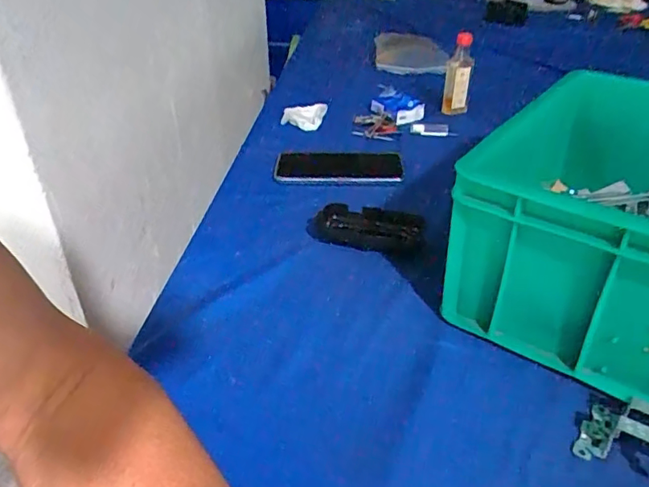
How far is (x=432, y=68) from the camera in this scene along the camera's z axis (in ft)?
3.08

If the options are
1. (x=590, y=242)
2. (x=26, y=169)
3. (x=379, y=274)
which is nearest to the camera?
(x=590, y=242)

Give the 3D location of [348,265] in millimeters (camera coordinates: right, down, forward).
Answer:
(24, 22, 529)

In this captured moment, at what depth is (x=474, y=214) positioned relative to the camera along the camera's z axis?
0.39 meters

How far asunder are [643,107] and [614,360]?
268mm

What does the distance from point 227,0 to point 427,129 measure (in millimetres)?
540

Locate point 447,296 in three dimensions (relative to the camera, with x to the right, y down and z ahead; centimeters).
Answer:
(10.6, 4.6, 45.5)

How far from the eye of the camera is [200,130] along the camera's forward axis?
1280mm

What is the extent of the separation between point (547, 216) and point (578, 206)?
22 millimetres

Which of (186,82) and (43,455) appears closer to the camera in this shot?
(43,455)

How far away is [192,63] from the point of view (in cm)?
116.5

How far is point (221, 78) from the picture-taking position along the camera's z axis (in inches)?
47.95

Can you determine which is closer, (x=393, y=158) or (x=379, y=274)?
(x=379, y=274)

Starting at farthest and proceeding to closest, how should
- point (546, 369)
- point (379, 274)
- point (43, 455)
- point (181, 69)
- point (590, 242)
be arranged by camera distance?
point (181, 69)
point (379, 274)
point (546, 369)
point (590, 242)
point (43, 455)

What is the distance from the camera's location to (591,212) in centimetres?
33.0

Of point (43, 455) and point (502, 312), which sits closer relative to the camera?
point (43, 455)

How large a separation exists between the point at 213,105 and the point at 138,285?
18.58 inches

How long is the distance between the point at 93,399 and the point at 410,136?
597mm

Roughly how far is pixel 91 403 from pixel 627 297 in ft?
1.12

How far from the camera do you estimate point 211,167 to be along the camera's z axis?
1340 millimetres

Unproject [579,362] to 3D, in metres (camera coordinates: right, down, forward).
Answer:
(0.194, 0.091, 0.403)

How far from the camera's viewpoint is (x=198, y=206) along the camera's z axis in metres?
1.28

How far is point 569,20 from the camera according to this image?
59.48 inches
